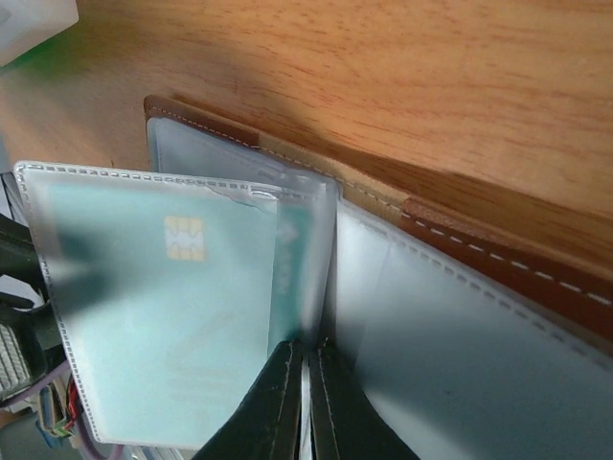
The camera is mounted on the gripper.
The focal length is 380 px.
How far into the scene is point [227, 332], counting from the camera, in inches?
3.8
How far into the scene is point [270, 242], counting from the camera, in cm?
8.2
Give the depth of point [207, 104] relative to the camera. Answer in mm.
107
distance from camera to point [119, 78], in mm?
148
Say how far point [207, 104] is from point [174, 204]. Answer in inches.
1.5
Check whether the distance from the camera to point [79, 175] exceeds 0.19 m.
No.
